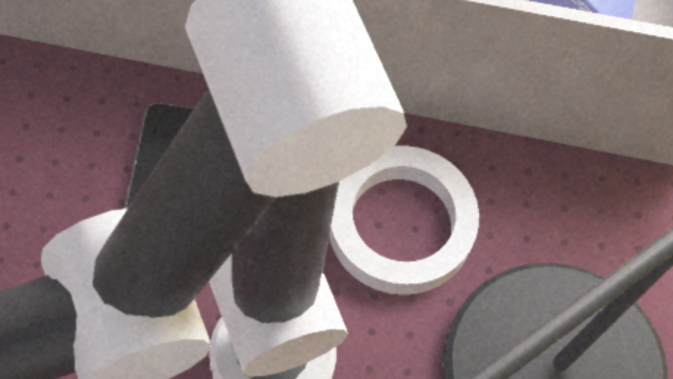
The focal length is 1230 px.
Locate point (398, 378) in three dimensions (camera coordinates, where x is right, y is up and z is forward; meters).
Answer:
(0.044, -0.134, 0.878)

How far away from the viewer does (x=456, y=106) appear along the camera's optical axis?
3.077 ft

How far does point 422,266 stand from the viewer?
0.887 metres

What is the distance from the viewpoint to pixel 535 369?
86.8cm

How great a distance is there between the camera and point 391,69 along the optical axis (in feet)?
2.972

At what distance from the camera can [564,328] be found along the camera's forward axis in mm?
638

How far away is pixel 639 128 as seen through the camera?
91.6 cm

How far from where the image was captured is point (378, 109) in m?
0.459

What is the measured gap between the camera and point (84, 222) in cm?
59.6

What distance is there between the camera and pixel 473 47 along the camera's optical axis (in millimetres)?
857

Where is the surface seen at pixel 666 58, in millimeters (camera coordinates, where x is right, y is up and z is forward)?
(217, 86, 825)

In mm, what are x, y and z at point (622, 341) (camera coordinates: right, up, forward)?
(201, -107, 879)
